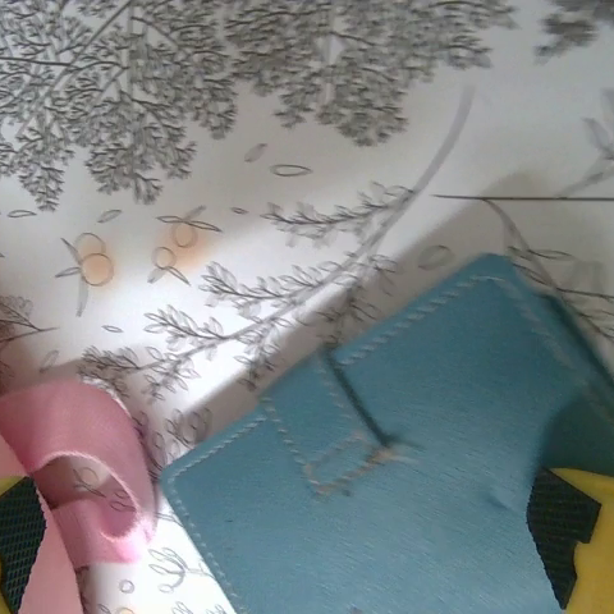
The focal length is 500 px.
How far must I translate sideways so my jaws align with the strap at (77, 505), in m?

0.068 meters to the left, roughly.

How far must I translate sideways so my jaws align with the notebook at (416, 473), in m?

0.028 meters to the right, roughly.

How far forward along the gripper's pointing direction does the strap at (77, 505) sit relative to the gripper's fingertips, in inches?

About 2.1 inches along the axis.

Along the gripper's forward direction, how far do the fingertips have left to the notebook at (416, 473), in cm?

1.1 centimeters more.

